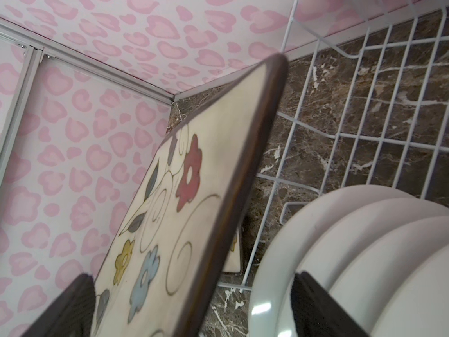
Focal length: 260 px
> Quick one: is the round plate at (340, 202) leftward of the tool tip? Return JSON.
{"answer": false}
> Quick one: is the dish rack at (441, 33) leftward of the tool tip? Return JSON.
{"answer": false}
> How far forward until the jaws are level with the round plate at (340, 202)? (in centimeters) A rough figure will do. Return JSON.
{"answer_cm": 9}
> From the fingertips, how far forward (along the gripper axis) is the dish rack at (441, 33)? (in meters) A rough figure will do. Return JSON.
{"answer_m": 0.26}
